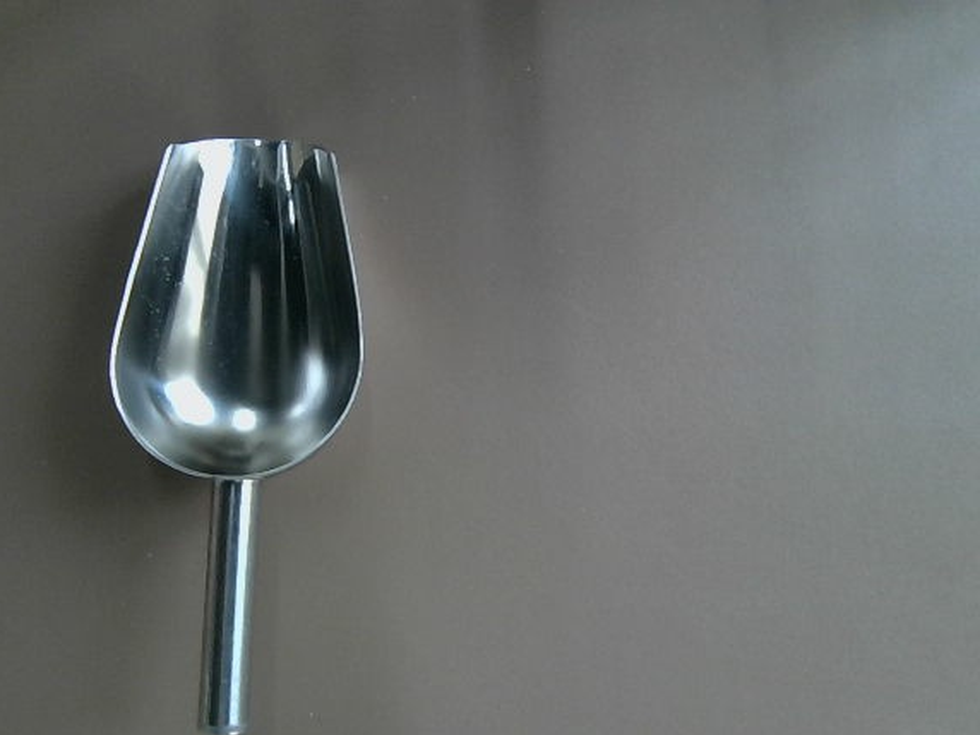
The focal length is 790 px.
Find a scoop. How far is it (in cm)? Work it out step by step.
Location: (235, 370)
Opposite edges: (114, 399), (312, 453)
Apparent size = √((312 - 114)² + (453 - 399)²) = 205 px
True size ≈ 7.7 cm
Depth = focal length · true size / apparent size = 790 · 7.7 / 205 = 29.7 cm
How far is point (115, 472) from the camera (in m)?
0.345
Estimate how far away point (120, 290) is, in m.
0.343
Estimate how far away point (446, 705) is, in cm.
34.7
